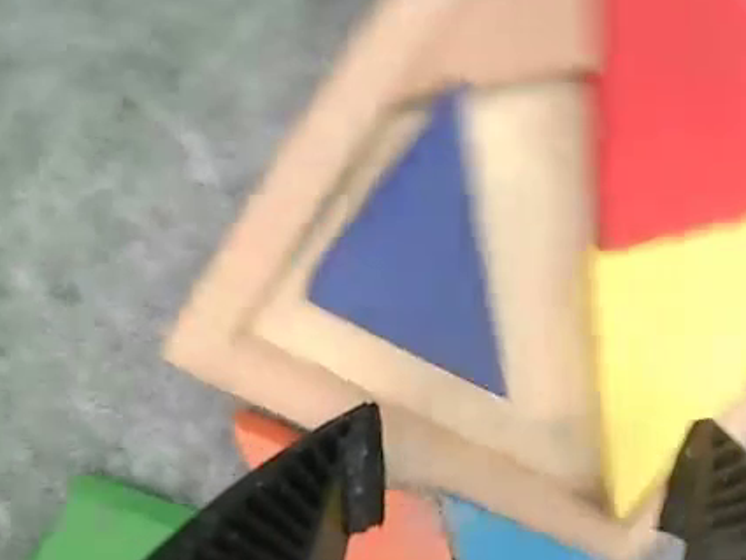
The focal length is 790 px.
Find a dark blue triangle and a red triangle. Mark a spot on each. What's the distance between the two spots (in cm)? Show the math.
Dark blue triangle: pixel (416, 262), depth ≈ 15.4 cm
Red triangle: pixel (713, 95), depth ≈ 14.3 cm
Offset across the image ≈ 6.1 cm
Depth offset = 15.4 - 14.3 = 1.1 cm
Straight-line distance = √(offset across the image² + depth offset²) = √(6.1² + 1.1²) = 6.2 cm
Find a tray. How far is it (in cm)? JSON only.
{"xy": [230, 325], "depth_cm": 14.7}
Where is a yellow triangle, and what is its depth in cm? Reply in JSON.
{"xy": [695, 318], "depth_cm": 16.6}
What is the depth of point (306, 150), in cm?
13.4
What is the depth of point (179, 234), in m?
0.15
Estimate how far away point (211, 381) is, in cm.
15.2
